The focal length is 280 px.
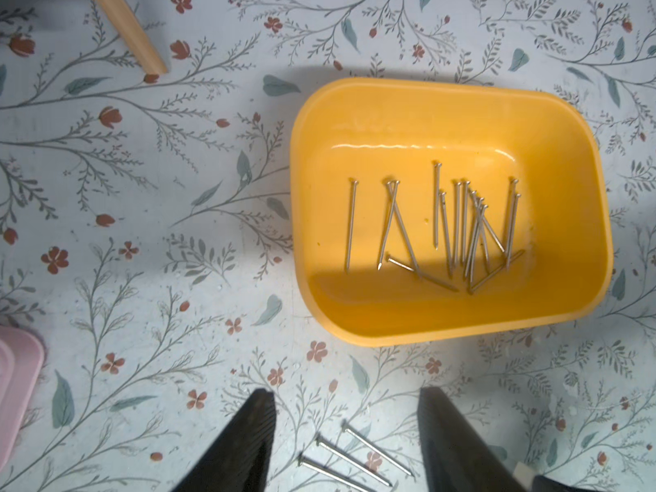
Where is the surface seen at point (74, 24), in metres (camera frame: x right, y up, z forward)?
(-0.193, 0.159, 0.222)

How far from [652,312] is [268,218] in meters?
0.414

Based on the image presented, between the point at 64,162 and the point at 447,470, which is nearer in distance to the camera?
the point at 447,470

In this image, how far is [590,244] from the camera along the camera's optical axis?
0.207 m

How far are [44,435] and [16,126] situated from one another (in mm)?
202

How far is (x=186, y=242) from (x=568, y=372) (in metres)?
0.367

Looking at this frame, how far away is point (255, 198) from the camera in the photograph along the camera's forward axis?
23.0cm

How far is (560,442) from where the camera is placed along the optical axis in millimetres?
249

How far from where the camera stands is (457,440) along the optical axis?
68mm

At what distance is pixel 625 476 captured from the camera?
0.256m

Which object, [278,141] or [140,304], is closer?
[140,304]

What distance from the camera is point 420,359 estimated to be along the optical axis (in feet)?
0.779

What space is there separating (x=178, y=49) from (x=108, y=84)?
58 mm

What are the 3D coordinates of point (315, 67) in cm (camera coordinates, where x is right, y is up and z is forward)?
(-1.1, 15.0, 24.9)

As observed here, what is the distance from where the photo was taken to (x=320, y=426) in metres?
0.220

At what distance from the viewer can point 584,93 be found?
29.4 centimetres

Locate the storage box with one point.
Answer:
(440, 86)
